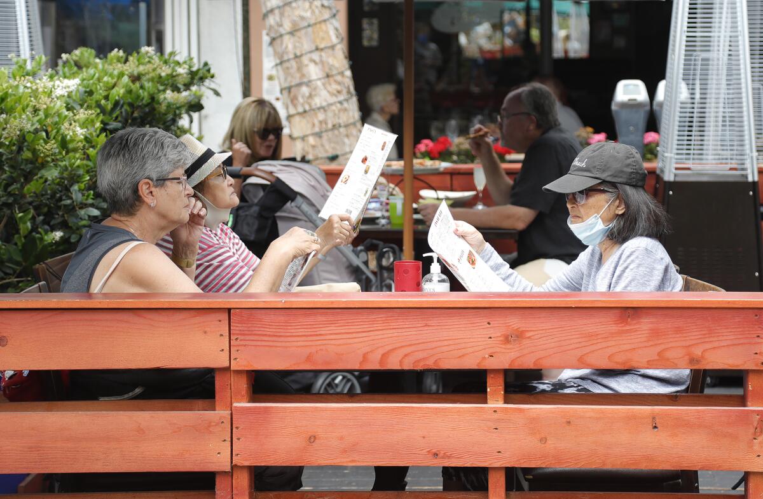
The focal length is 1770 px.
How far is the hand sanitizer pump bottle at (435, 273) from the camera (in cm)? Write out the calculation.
Edge pixels: (434, 252), (434, 292)
True span ≈ 13.4 cm
Span in pixels = 292 - 252 = 40 px
Depth = focal length × true span / span in pixels = 1770 × 13.4 / 40 = 593.0 cm
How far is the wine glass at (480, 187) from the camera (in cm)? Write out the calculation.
Edge pixels: (479, 165), (480, 209)
True span ≈ 27.5 cm
Span in pixels = √((480 - 479)² + (209 - 165)²) = 44 px
Depth = focal length × true span / span in pixels = 1770 × 27.5 / 44 = 1106.2 cm
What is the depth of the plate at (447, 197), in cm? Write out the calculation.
Edge pixels: (418, 193), (476, 194)
True span ≈ 38.1 cm
Span in pixels = √((476 - 418)² + (194 - 193)²) = 58 px
Depth = focal length × true span / span in pixels = 1770 × 38.1 / 58 = 1162.7 cm
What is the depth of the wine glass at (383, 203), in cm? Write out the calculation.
Edge pixels: (383, 179), (383, 227)
True span ≈ 30.9 cm
Span in pixels = 227 - 179 = 48 px
Depth = focal length × true span / span in pixels = 1770 × 30.9 / 48 = 1139.4 cm
